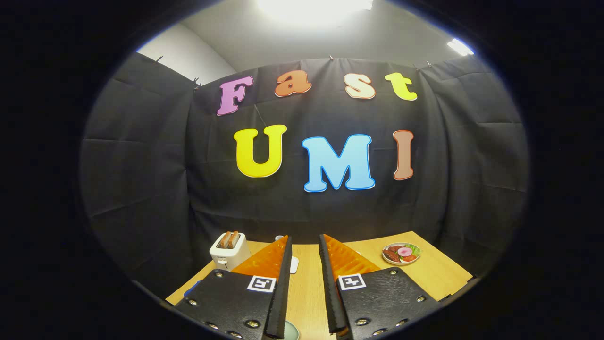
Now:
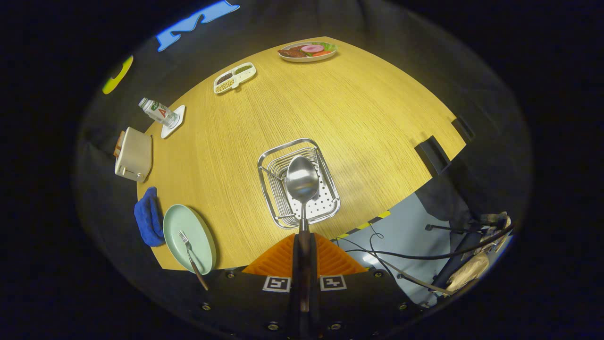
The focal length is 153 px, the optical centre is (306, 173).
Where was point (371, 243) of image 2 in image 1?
hidden
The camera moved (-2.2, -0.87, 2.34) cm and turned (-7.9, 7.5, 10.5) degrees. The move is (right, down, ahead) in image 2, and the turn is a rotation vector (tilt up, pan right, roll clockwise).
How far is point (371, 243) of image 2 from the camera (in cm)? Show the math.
In image 1: hidden, so can't triangulate
Depth by eye ≈ 92.6 cm
